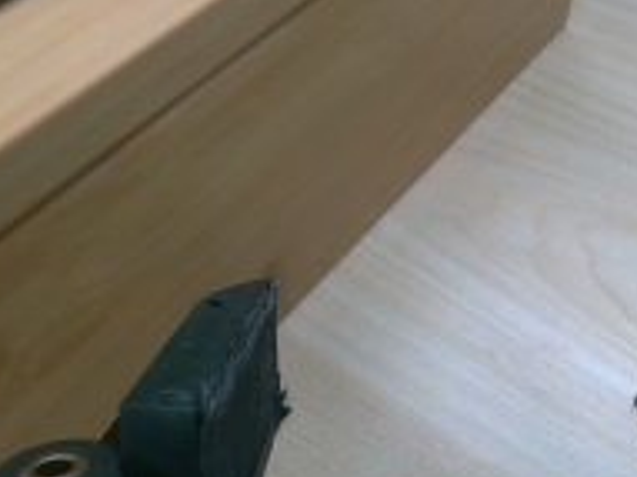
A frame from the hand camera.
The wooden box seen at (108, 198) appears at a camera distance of 0.114 m.
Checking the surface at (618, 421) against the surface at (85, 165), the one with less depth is the surface at (85, 165).
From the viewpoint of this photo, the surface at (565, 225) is 0.189 m away.
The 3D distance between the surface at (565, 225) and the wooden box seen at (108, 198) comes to 0.123 m.
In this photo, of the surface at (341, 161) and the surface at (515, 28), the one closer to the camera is the surface at (341, 161).
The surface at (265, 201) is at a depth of 0.149 m.
